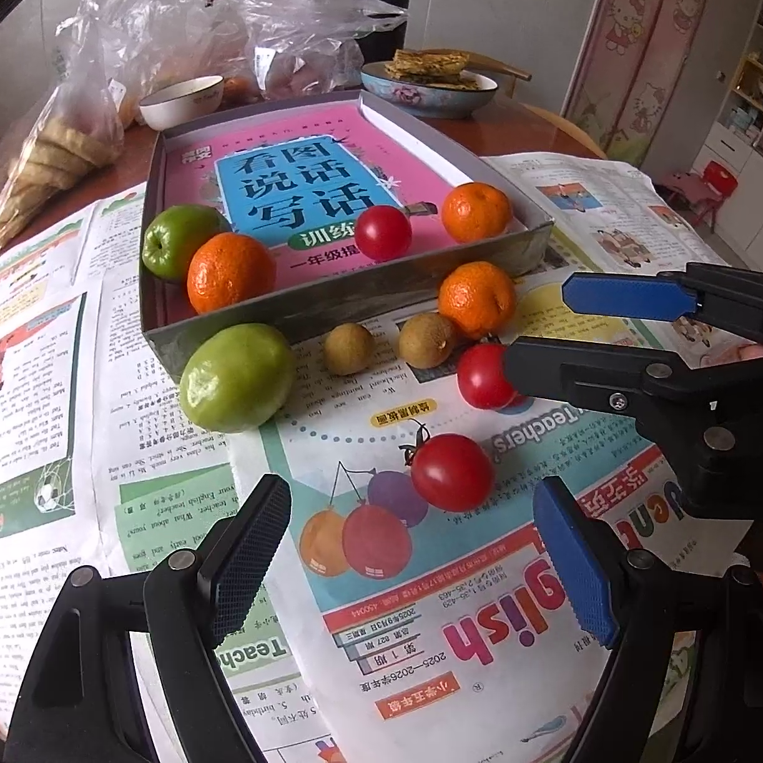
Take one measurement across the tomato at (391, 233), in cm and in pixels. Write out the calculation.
Physical size ≈ 3.1 cm
Edge pixels: (354, 233), (412, 233)
Size in the image = 412 - 354 = 58 px
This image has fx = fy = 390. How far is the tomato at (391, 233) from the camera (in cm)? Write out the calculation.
Depth = focal length * physical size / size in the image = 390 * 3.1 / 58 = 20.8 cm
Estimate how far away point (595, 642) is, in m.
0.116
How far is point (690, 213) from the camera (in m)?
2.133
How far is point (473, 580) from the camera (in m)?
0.131
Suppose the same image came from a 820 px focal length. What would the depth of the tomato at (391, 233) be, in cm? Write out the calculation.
Depth = focal length * physical size / size in the image = 820 * 3.1 / 58 = 43.8 cm
